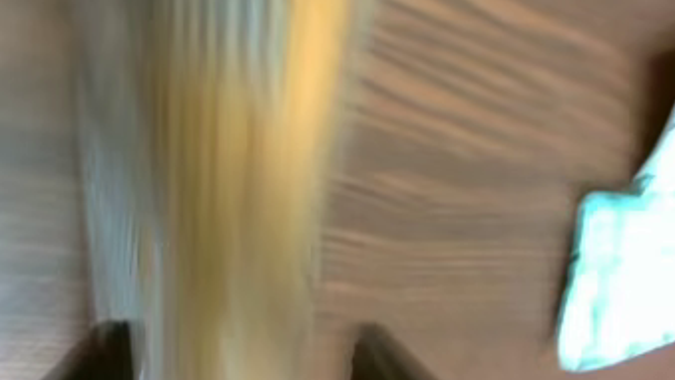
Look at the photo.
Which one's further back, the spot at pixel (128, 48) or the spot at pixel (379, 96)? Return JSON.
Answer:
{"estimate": "spot at pixel (379, 96)"}
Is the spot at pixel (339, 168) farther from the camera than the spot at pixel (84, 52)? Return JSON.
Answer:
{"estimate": true}
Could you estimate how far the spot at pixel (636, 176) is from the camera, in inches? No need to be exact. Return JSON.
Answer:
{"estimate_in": 12}
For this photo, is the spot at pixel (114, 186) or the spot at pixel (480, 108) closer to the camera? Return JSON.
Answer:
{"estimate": "spot at pixel (114, 186)"}
